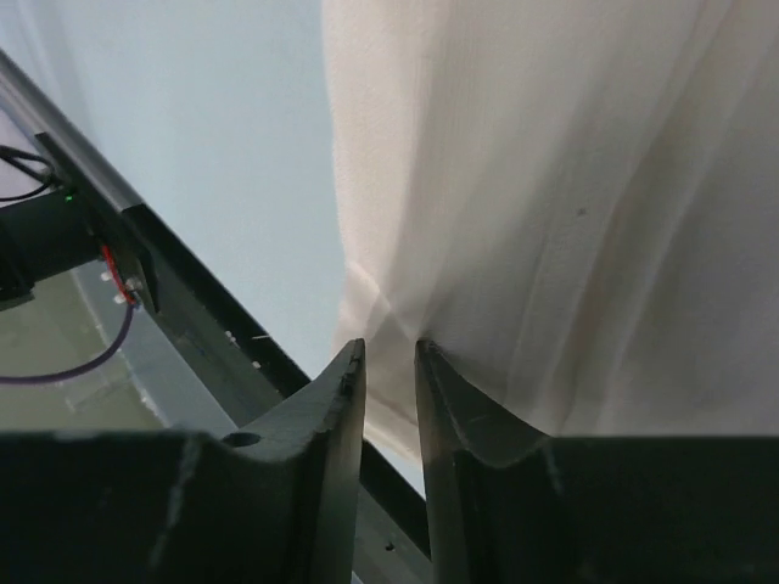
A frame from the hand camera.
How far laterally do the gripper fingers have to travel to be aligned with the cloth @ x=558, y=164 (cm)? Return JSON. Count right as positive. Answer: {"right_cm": 3.4}
